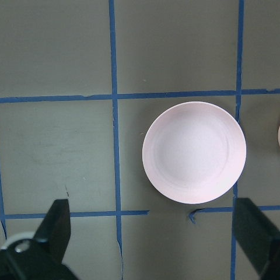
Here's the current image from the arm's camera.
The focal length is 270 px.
- the plate located at <193, 152> depth from viewpoint: 53.6 cm
- range the plate located at <193, 152> to the point at <32, 63>: 35.0 cm
- more distant: the point at <21, 251> or the point at <168, 208>: the point at <168, 208>
- sensor-to-point at <233, 95> distance: 52.8 cm
- the point at <142, 127> distance from lens: 53.0 cm
- estimated depth of the point at <104, 248>: 56.6 cm
- the point at <32, 63> observed depth: 50.3 cm
